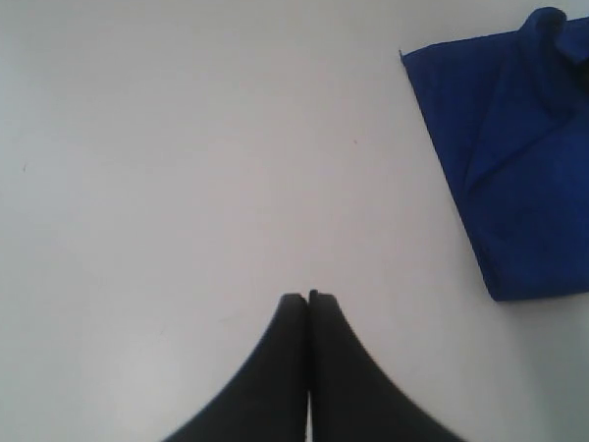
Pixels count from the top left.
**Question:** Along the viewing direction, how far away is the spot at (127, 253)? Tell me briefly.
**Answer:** Roughly 49 centimeters from the viewpoint.

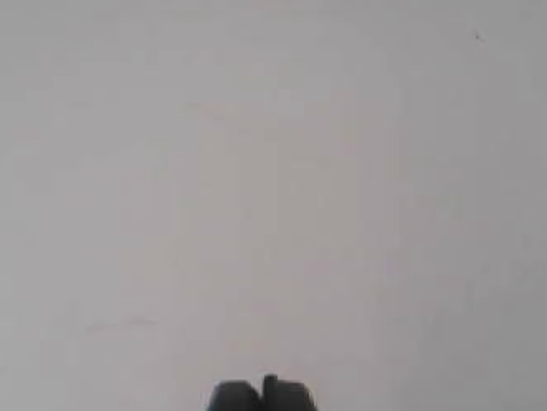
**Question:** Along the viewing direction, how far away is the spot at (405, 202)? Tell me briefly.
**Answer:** Roughly 32 centimeters from the viewpoint.

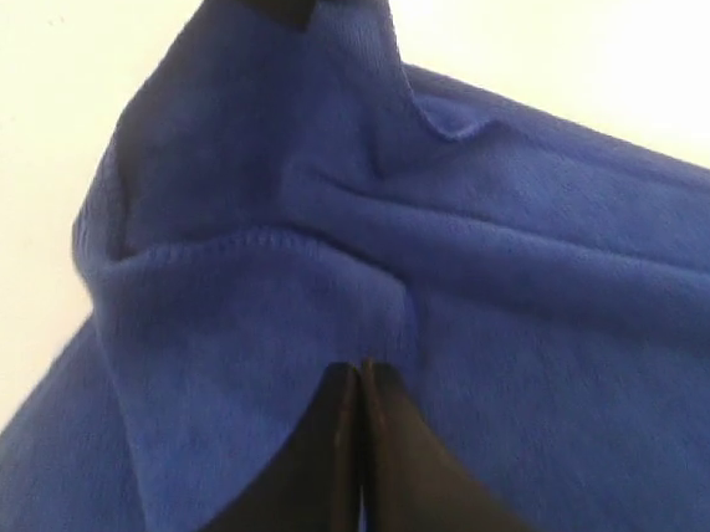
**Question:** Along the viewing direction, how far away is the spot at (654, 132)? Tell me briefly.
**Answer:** Roughly 24 centimeters from the viewpoint.

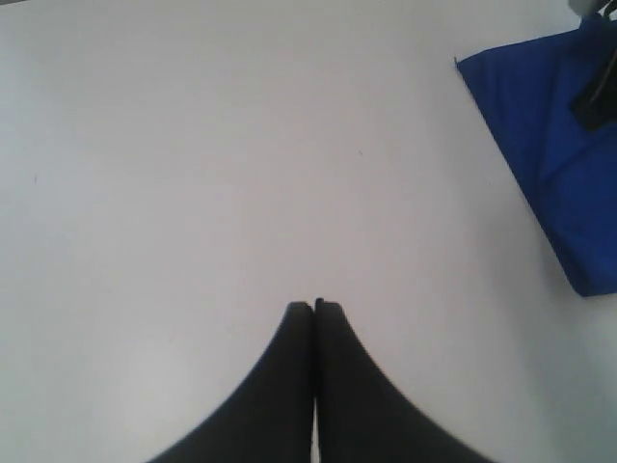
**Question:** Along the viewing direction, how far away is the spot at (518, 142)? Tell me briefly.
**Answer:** Roughly 52 centimeters from the viewpoint.

